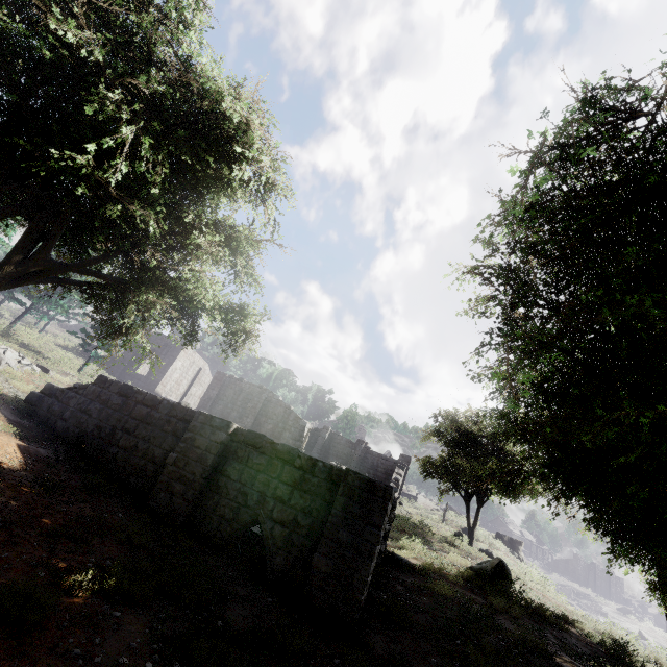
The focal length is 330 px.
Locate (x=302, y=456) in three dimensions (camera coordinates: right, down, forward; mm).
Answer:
(-876, 3518, 9500)

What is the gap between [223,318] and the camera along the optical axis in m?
10.6

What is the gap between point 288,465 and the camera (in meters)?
9.46

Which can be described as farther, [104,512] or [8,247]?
[8,247]

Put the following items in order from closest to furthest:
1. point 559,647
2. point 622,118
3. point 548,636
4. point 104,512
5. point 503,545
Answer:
1. point 622,118
2. point 104,512
3. point 559,647
4. point 548,636
5. point 503,545

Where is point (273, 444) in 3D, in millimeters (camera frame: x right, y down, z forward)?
(-1766, 3271, 9828)

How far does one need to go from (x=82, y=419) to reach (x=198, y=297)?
6.50 metres

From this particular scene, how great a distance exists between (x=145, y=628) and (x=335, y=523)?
14.1 ft

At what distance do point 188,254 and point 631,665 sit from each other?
59.1 feet

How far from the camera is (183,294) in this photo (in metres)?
9.03

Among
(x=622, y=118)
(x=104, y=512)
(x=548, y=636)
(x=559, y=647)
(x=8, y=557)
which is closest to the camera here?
(x=622, y=118)

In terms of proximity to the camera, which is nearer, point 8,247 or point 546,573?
point 8,247

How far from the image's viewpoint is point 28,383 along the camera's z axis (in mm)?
15109

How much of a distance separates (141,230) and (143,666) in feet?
24.5

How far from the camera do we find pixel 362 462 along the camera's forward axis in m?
36.9

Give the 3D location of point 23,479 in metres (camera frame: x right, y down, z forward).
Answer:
(-7.02, 3.31, 7.55)

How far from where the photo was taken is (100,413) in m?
11.3

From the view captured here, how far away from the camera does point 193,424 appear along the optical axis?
1019cm

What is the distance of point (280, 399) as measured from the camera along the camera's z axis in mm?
32406

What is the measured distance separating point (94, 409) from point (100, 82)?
32.8 feet

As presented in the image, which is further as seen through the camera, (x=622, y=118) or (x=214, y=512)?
(x=214, y=512)

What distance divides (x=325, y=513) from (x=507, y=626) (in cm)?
630

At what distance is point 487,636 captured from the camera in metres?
8.42
